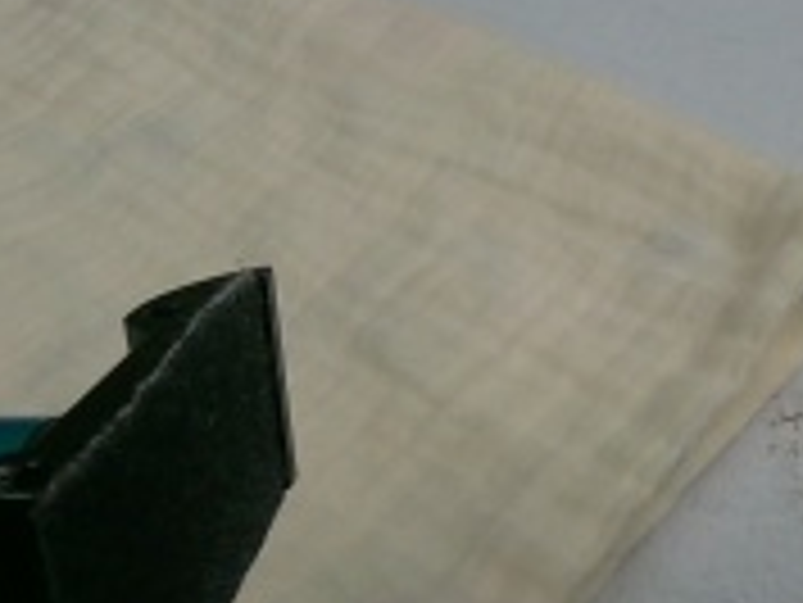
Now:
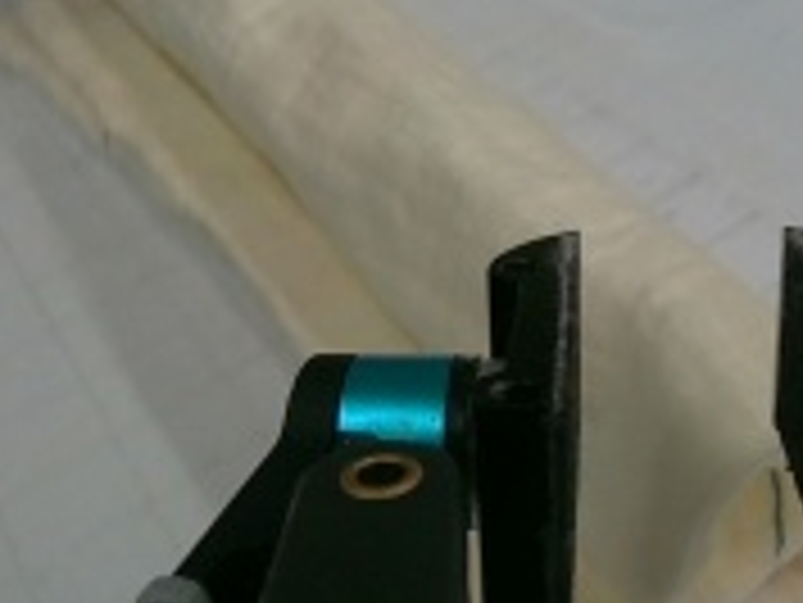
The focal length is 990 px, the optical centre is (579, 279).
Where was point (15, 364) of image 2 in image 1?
out of view
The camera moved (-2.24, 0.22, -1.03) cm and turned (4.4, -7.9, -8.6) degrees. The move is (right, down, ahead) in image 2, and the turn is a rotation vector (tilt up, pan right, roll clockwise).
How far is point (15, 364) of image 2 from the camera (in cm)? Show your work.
In image 1: out of view, so can't triangulate
Depth: about 21.2 cm
